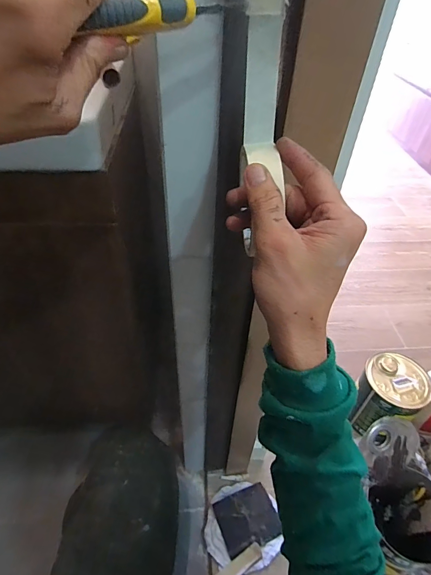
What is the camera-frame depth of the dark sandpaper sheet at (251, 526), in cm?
80.9
